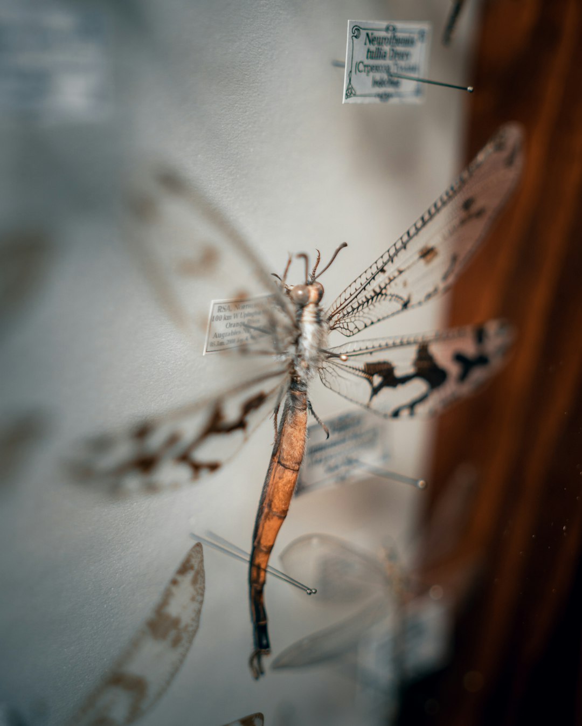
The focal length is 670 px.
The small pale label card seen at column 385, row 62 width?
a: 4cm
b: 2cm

b: 2cm

